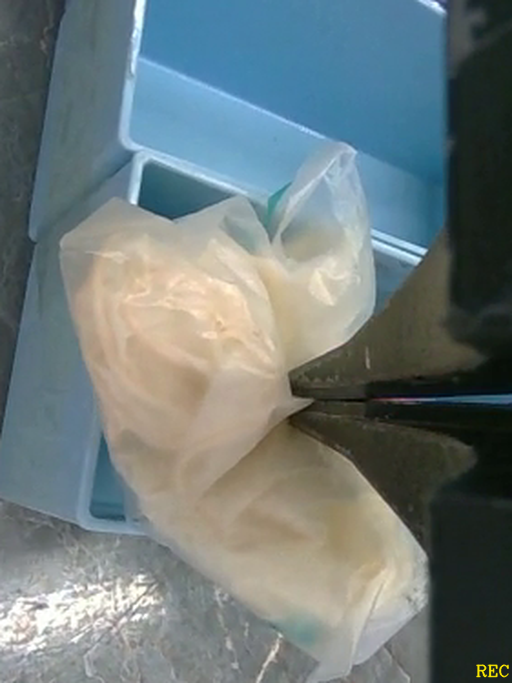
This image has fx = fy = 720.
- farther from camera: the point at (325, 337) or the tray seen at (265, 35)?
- The tray seen at (265, 35)
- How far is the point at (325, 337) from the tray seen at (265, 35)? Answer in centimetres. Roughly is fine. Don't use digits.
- Twelve centimetres
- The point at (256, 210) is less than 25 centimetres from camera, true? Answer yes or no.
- Yes
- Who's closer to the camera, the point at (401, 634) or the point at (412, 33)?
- The point at (412, 33)
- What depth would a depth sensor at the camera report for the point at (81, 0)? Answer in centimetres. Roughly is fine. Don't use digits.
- Nineteen centimetres
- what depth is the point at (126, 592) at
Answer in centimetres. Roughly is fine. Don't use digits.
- Twenty centimetres
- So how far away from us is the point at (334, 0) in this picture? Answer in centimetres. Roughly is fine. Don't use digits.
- Twenty centimetres
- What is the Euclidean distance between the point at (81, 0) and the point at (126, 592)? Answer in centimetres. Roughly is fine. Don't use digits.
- Sixteen centimetres
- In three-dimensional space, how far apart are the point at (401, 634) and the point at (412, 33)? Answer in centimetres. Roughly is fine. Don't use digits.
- Twenty centimetres
